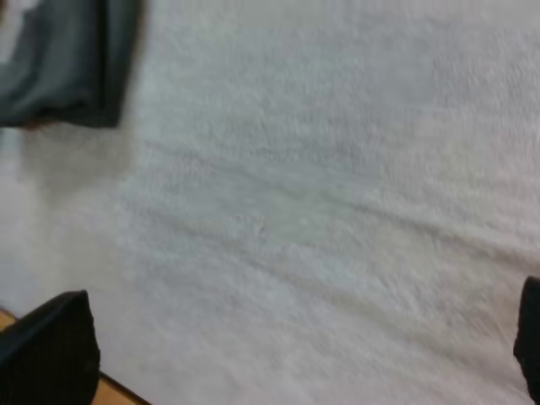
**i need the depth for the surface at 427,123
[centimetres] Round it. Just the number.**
38

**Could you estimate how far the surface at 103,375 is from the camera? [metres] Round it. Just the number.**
0.48

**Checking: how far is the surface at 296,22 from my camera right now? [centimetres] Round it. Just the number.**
45

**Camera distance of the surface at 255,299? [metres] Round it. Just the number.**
0.42

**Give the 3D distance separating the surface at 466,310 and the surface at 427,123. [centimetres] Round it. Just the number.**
14

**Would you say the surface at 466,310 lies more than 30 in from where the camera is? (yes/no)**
no

